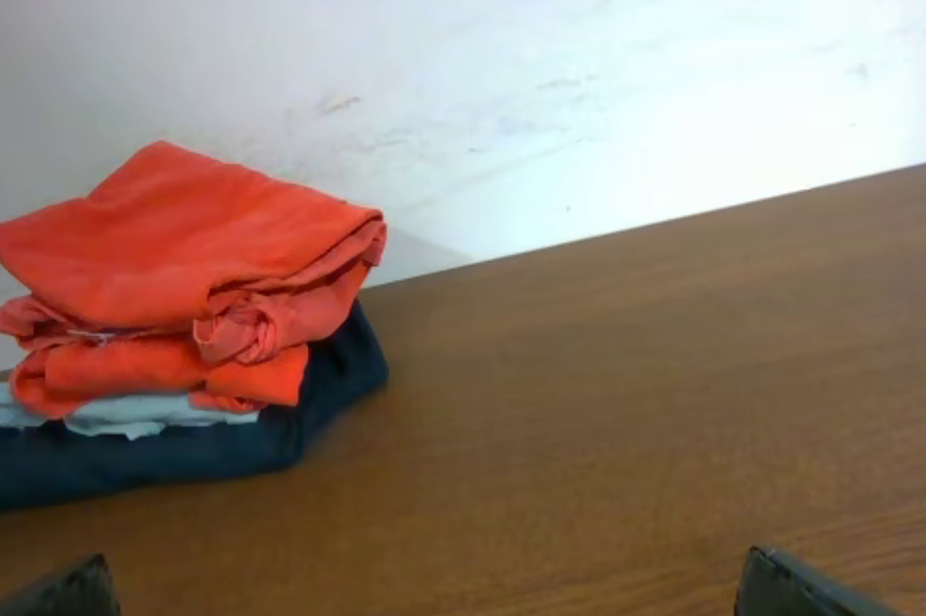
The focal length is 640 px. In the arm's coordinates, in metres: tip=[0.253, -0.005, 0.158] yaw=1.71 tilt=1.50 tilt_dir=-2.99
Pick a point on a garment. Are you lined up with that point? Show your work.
Garment: pixel (2, 470)
Spot straight below the gripper: below the picture
Error right in the picture ≈ -0.313 m
Error up in the picture ≈ 0.254 m
Picture right, in the arm's axes = (cos(yaw), sin(yaw)) = (cos(1.71), sin(1.71)) = (-0.139, 0.990)
Picture up, in the arm's axes = (-sin(yaw), cos(yaw)) = (-0.990, -0.139)
Move = error right × picture right + error up × picture up = -0.313 × (-0.139, 0.990) + 0.254 × (-0.990, -0.139) = (-0.208, -0.345) m
Target = tip + move = (0.253, -0.005) + (-0.208, -0.345) = (0.045, -0.350) m
Length of the move = √((-0.208)² + (-0.345)²) = 0.403 m
Lined up (within 0.02 m)? 0.403 ≥ 0.02, so no
